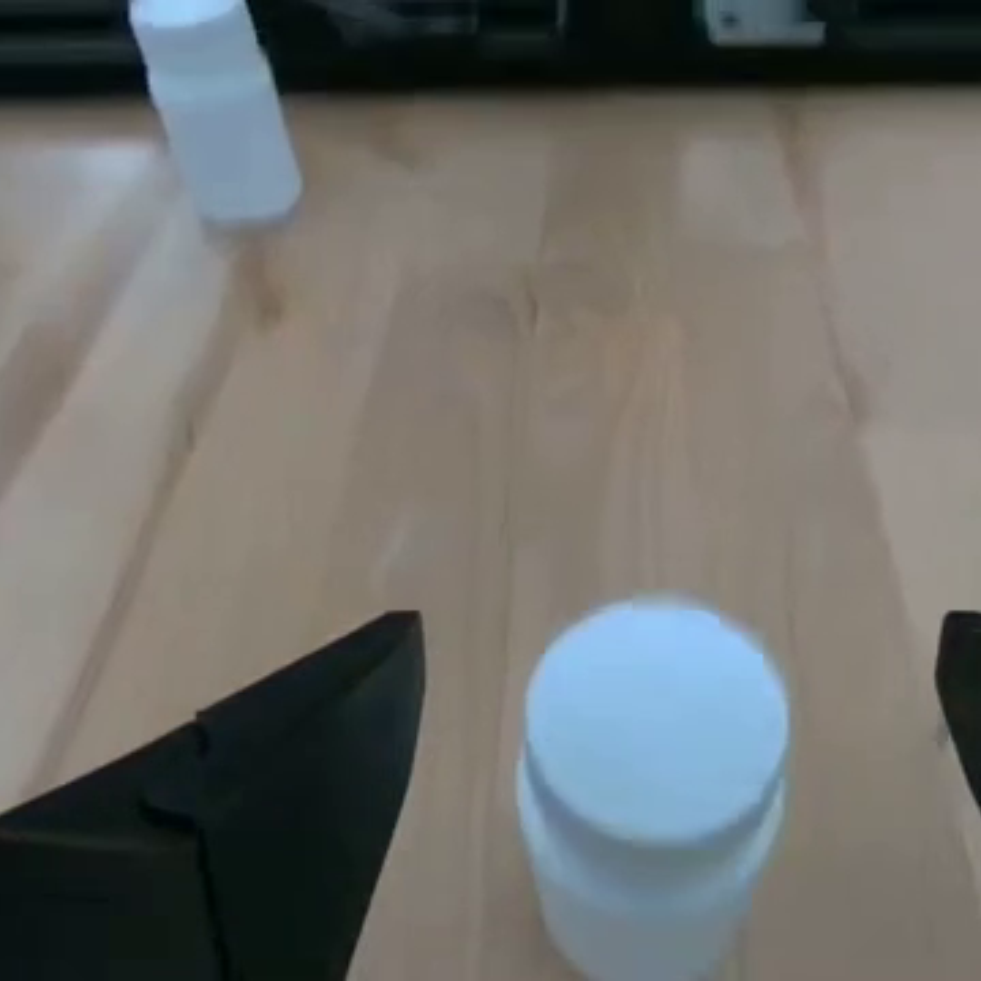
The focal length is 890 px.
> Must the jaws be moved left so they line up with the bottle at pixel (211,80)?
Yes.
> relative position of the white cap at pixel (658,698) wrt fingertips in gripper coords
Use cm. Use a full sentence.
The gripper-frame move from the fingertips to the white cap at pixel (658,698) is 0.2 cm left, 1.1 cm down and 0.5 cm forward.
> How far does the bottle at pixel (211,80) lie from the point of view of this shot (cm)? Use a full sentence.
From the viewpoint of this photo, the bottle at pixel (211,80) is 28.2 cm away.
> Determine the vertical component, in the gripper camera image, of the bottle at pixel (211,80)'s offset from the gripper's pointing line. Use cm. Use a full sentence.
On the wrist cam picture, the bottle at pixel (211,80) is away from where the fingers aim, vertically, by 8.1 cm up.
